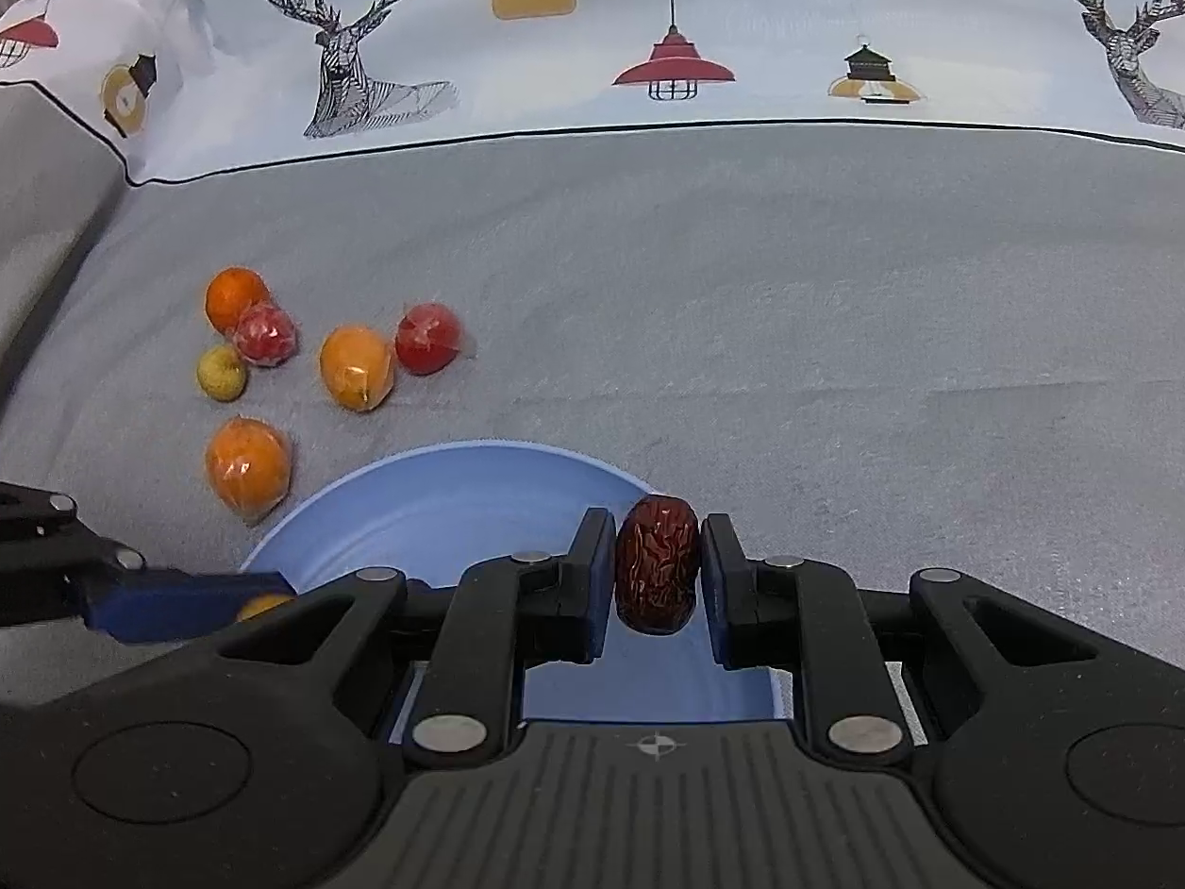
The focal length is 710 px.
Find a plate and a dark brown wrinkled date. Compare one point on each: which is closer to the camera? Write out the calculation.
Plate: pixel (426, 512), depth ≈ 25.5 cm
Dark brown wrinkled date: pixel (657, 555), depth ≈ 13.6 cm
Depths: 13.6 < 25.5
Closer: dark brown wrinkled date
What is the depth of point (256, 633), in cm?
7.1
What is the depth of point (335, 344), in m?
0.296
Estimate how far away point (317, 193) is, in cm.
41.3
